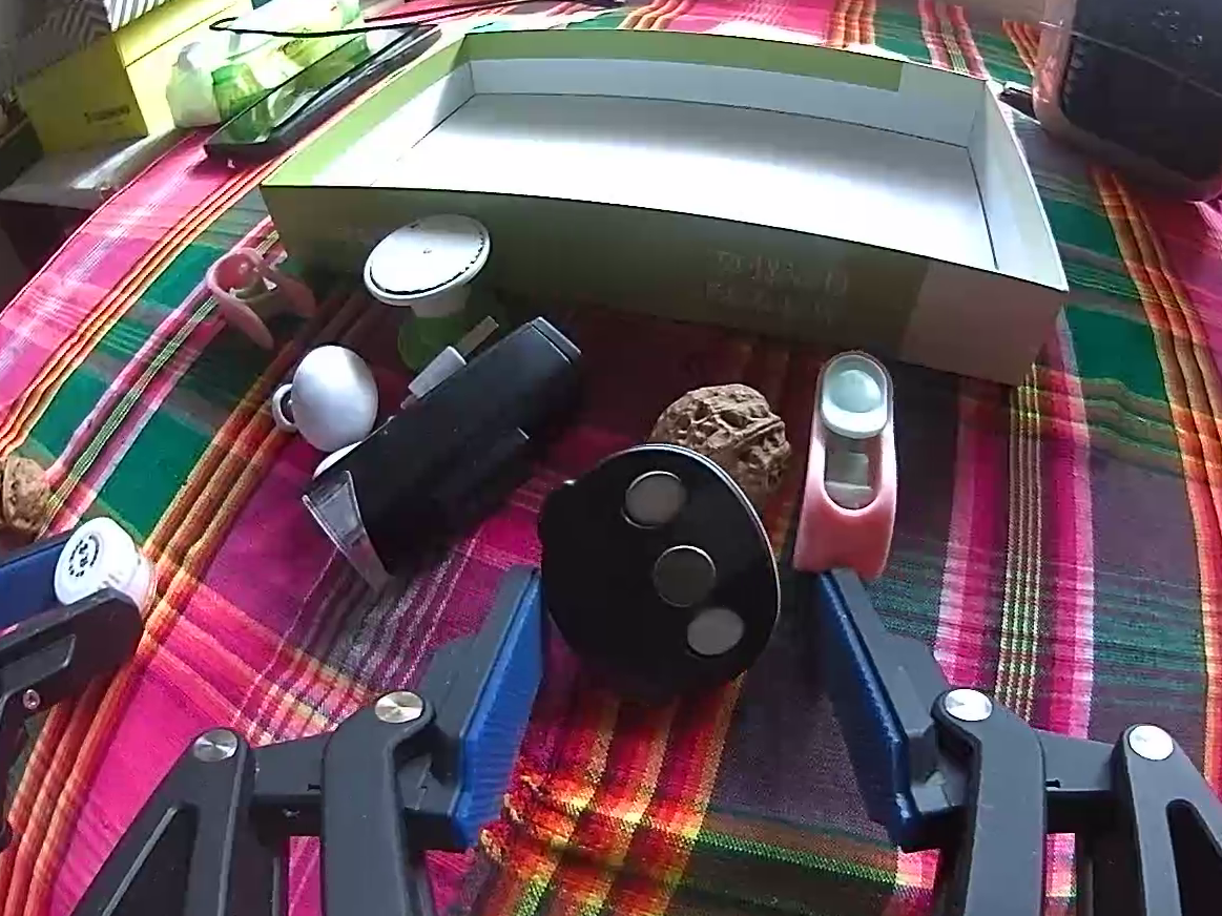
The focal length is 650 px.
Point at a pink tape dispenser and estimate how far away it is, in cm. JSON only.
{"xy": [846, 527], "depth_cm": 11.8}
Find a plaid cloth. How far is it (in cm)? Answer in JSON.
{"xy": [1202, 527], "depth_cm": 13.2}
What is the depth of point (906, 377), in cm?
16.5
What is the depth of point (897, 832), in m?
0.063
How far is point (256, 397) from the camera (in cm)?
16.4
